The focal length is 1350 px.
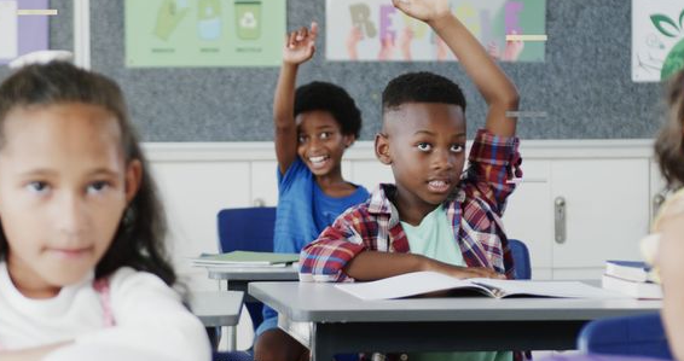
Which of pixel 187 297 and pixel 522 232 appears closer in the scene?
pixel 187 297

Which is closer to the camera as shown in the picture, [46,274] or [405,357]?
[46,274]

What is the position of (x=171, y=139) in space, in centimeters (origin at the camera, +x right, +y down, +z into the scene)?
(-55, -13, 436)

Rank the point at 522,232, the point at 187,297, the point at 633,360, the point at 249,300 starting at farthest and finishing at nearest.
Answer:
the point at 522,232 → the point at 249,300 → the point at 187,297 → the point at 633,360

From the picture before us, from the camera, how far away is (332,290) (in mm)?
2105

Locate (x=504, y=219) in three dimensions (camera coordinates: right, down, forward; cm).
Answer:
(52, 12, 427)

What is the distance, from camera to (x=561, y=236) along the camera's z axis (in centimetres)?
429

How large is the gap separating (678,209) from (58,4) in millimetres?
3275

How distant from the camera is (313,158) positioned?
10.7 feet

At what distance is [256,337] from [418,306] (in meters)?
0.97

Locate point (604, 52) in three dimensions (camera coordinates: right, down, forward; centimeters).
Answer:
(88, -43, 450)

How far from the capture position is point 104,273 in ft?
4.10

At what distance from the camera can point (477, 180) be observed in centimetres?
244

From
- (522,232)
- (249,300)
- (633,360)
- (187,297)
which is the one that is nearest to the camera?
(633,360)

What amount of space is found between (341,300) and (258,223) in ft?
4.70

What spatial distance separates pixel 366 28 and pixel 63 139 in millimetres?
3272

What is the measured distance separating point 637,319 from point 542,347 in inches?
23.4

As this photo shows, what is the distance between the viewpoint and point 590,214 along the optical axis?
14.1 ft

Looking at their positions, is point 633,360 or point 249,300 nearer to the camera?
point 633,360

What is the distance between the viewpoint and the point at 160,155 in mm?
4242

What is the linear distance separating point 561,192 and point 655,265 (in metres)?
3.04

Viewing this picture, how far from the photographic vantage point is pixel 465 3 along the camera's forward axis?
173 inches

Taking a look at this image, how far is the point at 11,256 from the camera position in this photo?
124 centimetres
